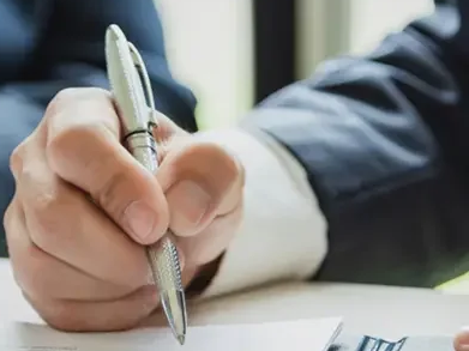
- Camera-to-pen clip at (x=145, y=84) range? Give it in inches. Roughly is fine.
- Around 26 inches.
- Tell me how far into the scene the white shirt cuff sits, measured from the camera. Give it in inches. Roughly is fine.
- Around 28 inches.
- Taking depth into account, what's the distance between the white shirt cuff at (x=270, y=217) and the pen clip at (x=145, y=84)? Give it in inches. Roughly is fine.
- Around 4 inches.
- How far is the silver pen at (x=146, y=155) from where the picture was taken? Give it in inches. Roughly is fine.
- Around 24 inches.
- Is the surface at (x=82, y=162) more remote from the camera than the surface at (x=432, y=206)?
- No.
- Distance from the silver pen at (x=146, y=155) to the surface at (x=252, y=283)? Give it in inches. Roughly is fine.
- Around 4 inches.
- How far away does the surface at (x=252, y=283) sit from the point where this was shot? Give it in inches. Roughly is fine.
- Around 28 inches.
